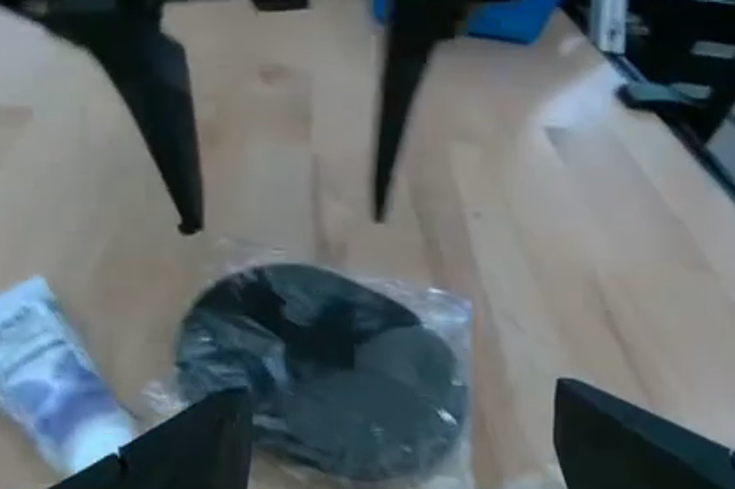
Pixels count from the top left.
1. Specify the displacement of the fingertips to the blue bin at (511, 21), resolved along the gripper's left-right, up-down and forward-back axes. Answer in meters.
Right 0.114 metres, up 0.108 metres, forward 0.381 metres.
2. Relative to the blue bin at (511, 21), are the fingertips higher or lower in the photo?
Lower.
